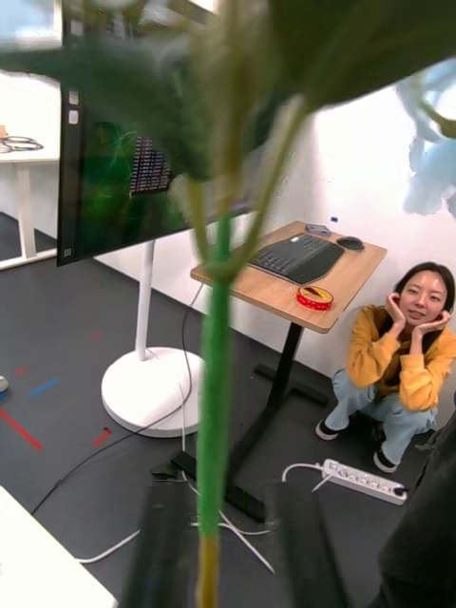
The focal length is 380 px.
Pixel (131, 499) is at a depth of 126.0 cm.
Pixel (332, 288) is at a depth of 117.5 cm.
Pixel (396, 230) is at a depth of 149.9 cm.
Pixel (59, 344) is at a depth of 186.5 cm.
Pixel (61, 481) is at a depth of 126.8 cm.
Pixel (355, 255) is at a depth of 145.6 cm.
